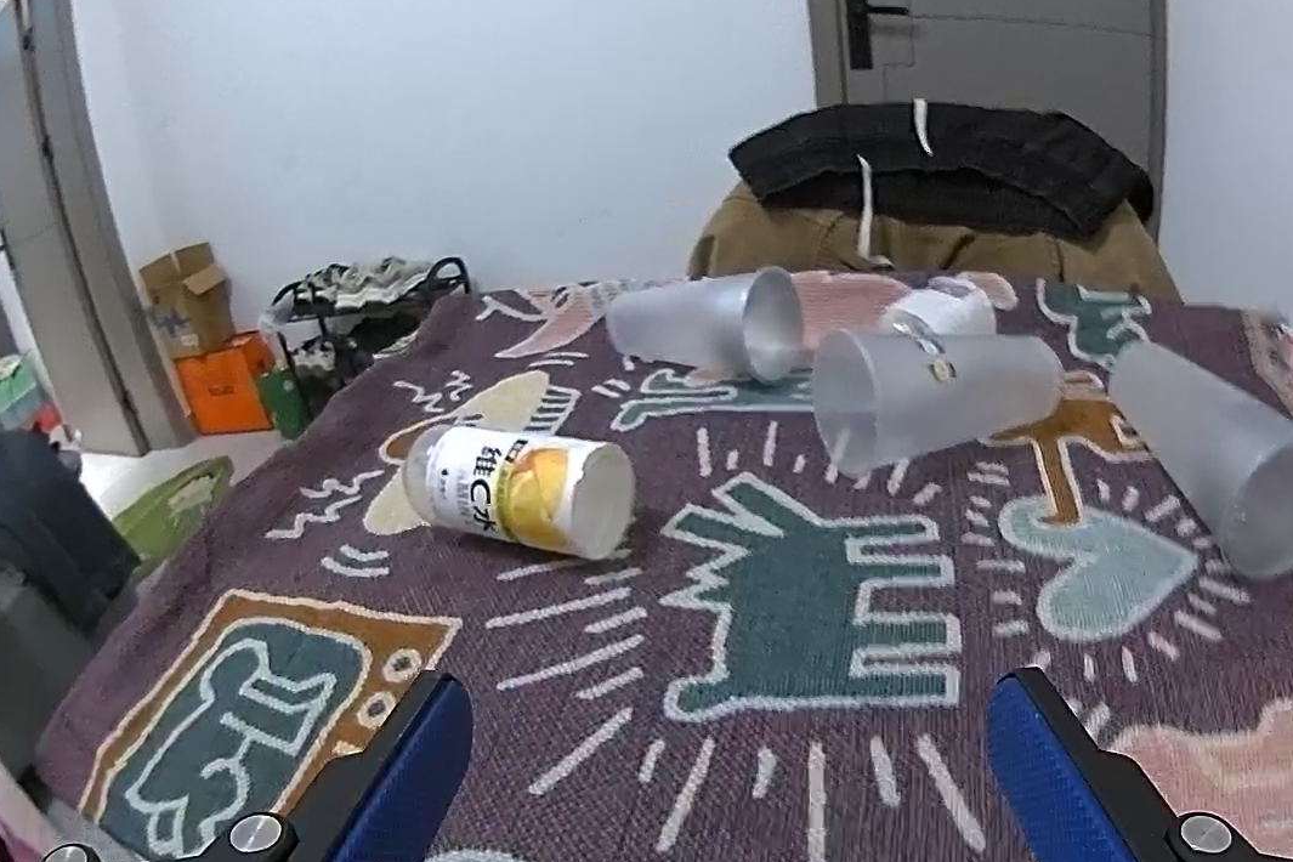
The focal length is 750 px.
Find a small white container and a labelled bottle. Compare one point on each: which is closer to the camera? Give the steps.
Small white container: pixel (940, 312), depth ≈ 49.9 cm
Labelled bottle: pixel (527, 488), depth ≈ 37.8 cm
Comparison: 37.8 < 49.9
Closer to the camera: labelled bottle
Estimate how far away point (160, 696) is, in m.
0.326
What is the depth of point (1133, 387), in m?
0.438
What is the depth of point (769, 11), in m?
1.552
